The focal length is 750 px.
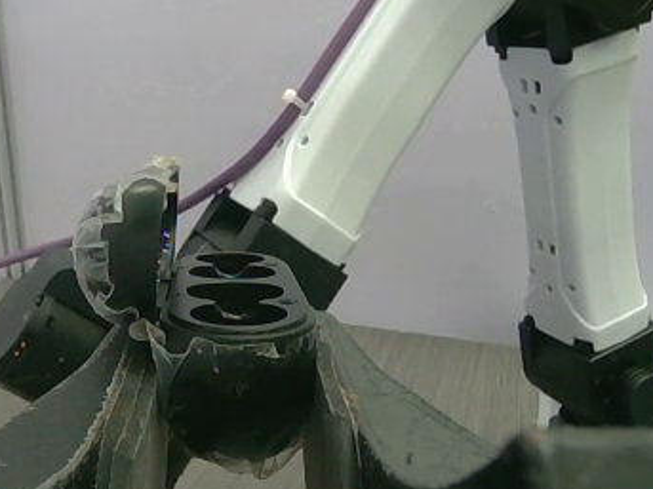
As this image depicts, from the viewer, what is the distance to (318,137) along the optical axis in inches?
14.08

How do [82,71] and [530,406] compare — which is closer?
[530,406]

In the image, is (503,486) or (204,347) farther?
(204,347)

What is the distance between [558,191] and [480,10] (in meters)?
0.127

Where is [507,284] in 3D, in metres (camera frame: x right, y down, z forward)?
(0.198, 0.044, 0.851)

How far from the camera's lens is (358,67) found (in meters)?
0.360

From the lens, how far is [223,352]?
0.343 ft

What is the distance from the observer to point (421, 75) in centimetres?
37.2

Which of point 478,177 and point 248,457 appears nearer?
point 248,457

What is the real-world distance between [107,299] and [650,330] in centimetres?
44.5

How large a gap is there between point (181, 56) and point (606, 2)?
23.45 inches

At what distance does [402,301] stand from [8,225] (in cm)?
56.1

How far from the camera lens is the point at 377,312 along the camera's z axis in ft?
2.941

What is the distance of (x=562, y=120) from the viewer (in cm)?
43.0

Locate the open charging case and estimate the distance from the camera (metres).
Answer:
(240,290), 0.127 metres

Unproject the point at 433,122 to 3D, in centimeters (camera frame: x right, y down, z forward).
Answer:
(11.3, -13.2, 81.9)

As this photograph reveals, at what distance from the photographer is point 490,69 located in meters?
0.787

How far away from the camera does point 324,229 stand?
0.361 meters
